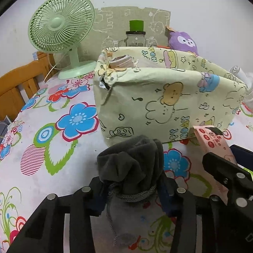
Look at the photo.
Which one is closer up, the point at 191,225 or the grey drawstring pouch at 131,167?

the point at 191,225

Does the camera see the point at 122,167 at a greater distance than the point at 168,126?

nope

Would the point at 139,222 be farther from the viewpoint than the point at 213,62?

nope

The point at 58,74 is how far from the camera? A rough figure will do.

17 in

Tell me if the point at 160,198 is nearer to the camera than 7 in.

yep

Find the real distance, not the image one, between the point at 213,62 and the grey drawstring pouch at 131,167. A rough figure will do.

32 in

